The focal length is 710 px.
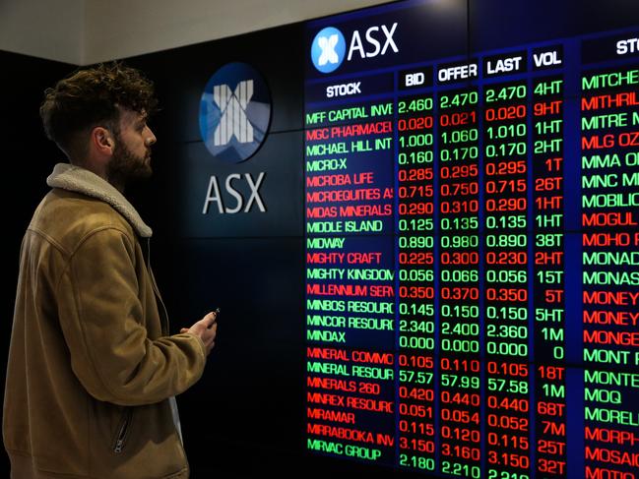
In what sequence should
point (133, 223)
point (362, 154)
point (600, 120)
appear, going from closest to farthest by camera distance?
point (133, 223)
point (600, 120)
point (362, 154)

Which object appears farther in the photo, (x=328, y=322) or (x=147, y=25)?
(x=147, y=25)

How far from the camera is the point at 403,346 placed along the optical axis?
2.92 metres

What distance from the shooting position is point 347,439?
3.07 m

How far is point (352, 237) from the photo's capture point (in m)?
3.05

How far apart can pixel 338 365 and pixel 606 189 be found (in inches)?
52.3

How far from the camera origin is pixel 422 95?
2.88 metres

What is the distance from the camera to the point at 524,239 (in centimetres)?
262

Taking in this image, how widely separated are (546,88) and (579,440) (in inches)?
50.1

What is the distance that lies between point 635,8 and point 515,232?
0.87 metres

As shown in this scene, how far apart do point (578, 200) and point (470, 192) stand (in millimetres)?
409

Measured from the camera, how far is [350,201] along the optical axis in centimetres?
306

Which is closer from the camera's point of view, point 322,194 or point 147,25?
point 322,194

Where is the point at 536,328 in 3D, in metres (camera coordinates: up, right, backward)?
(-0.33, 0.80, -2.60)

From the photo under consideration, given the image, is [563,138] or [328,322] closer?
[563,138]

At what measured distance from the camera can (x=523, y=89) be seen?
263cm

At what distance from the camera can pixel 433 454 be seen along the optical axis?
2.84m

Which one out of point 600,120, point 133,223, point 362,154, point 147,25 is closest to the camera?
point 133,223

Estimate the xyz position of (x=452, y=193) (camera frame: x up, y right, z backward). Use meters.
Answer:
(0.18, 0.52, -2.79)

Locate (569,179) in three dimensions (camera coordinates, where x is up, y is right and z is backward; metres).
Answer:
(0.21, 0.89, -2.53)

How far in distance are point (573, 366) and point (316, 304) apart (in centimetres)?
114

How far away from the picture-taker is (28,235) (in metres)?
1.62

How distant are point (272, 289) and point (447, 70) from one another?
4.19 feet
